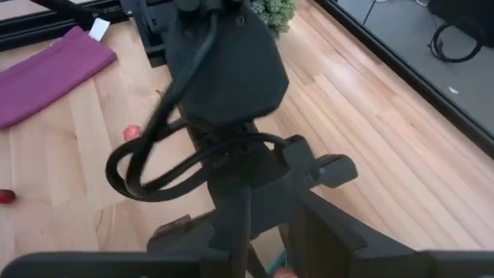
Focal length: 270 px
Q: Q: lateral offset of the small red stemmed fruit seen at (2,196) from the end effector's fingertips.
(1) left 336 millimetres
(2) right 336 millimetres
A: 1
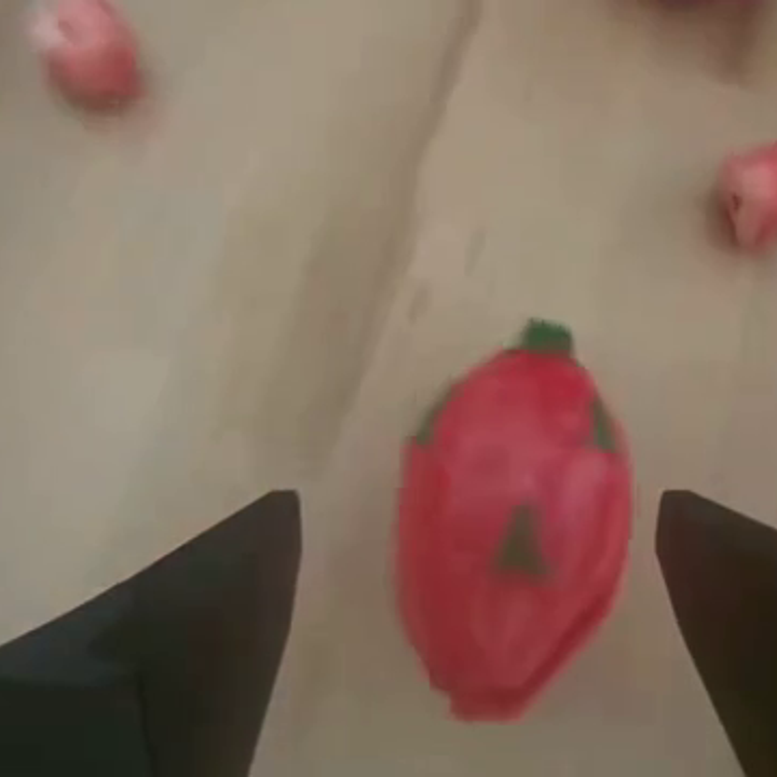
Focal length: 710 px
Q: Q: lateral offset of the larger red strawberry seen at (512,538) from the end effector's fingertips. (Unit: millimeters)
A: right 4 millimetres
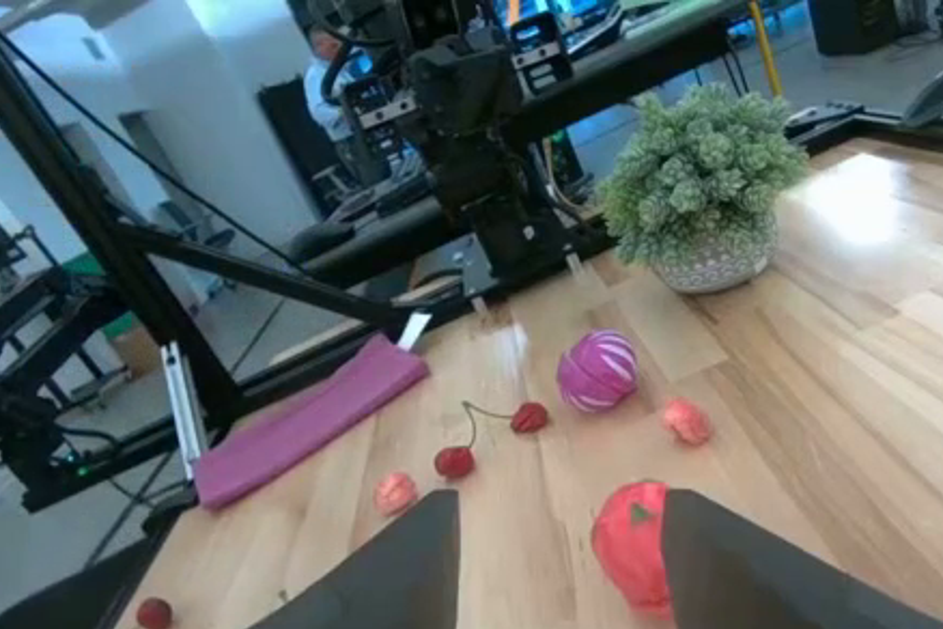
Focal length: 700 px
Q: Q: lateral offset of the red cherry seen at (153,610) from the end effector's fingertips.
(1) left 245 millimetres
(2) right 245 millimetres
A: 1
